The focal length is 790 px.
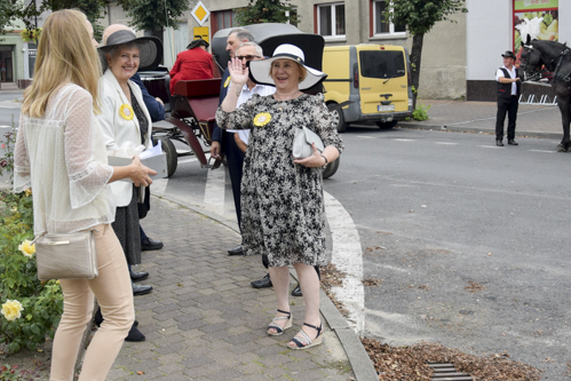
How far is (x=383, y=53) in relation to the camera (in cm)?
1859

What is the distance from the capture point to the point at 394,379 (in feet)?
14.6

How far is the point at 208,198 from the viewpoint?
10.4 m

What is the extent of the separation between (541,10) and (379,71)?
782cm

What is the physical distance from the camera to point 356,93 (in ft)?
60.2

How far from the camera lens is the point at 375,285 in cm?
628

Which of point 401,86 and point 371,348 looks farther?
point 401,86

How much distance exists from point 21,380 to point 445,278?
3.58 metres

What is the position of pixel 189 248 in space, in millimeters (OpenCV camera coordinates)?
(-874, 530, 7255)

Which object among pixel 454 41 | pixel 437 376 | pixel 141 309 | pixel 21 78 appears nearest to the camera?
pixel 437 376

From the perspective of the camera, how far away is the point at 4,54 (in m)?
61.5

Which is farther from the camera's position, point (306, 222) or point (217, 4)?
point (217, 4)

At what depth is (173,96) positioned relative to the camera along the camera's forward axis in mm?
11046

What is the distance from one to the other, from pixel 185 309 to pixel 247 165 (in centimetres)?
120

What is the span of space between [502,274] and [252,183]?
268cm

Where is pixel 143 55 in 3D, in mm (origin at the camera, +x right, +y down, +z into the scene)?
(-894, -851, 4987)

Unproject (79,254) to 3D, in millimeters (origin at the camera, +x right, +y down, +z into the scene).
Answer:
(-868, 269, 3374)

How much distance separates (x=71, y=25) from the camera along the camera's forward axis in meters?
3.42

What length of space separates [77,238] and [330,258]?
3.93 m

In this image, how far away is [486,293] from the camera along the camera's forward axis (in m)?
5.99

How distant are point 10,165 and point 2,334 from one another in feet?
14.2

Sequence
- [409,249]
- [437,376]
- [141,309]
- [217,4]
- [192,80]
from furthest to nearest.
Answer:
1. [217,4]
2. [192,80]
3. [409,249]
4. [141,309]
5. [437,376]

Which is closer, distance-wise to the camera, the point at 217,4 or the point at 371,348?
the point at 371,348
